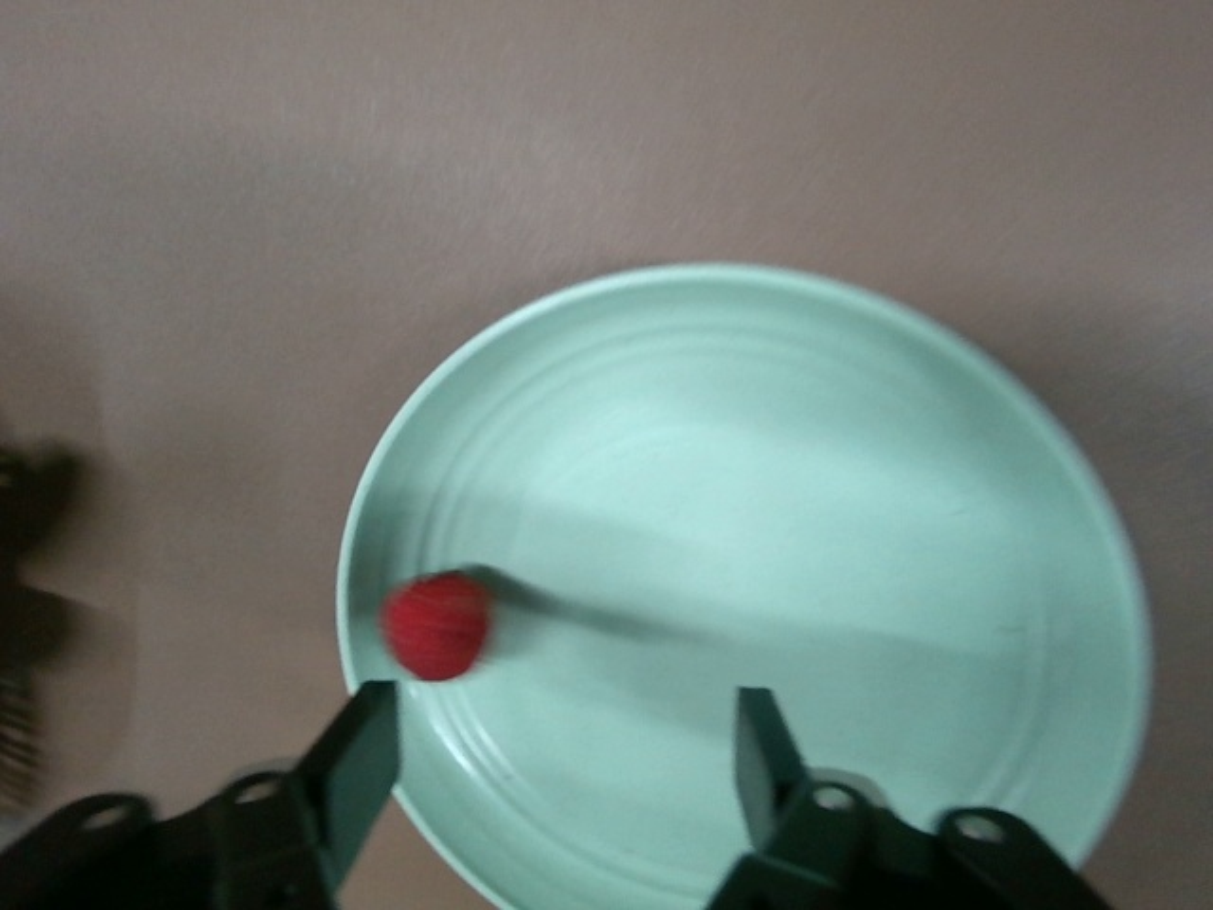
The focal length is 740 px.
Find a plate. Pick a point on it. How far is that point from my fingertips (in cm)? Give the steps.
Where the fingertips would meet: at (566, 741), depth ≈ 16.4 cm
Plate: at (798, 476), depth ≈ 18.8 cm
Forward = object depth - fingertip depth = 18.8 - 16.4 = 2.4 cm
Right of the fingertips ≈ 5.8 cm
Down from the fingertips ≈ -5.9 cm
Distance = sqrt(forward^2 + right^2 + down^2) = sqrt(2.4^2 + 5.8^2 + (-5.9)^2) = 8.6 cm
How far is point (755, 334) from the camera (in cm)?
17.6
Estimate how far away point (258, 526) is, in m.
0.236
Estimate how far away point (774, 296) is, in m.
0.166
